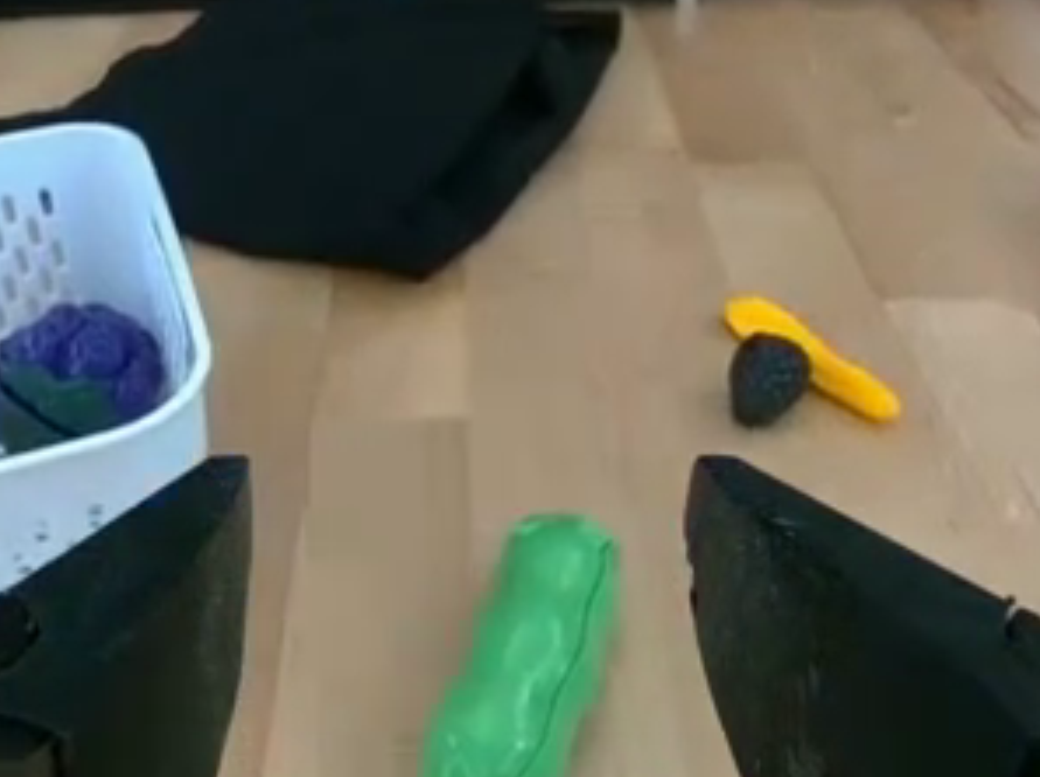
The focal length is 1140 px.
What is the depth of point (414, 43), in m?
0.529
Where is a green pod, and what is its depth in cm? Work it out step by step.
Position in the image: (516, 684)
Edge pixels: (459, 672), (586, 722)
Apparent size = sqrt((586 - 459)**2 + (722 - 672)**2) = 136 px
Real size ~ 2.8 cm
Distance from the camera = focal length * real size / apparent size = 1140 * 2.8 / 136 = 23.5 cm
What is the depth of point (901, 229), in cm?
41.8
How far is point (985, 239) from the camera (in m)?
0.410
